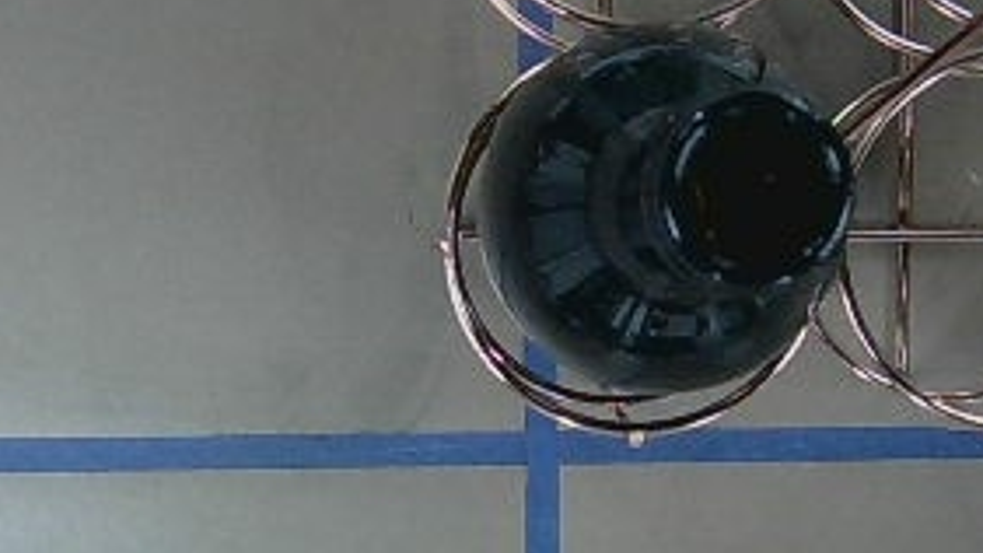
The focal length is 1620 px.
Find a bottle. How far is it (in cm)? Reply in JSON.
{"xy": [662, 190], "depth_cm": 21.5}
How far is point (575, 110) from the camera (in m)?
0.30
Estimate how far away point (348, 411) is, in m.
0.47
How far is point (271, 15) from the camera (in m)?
0.46
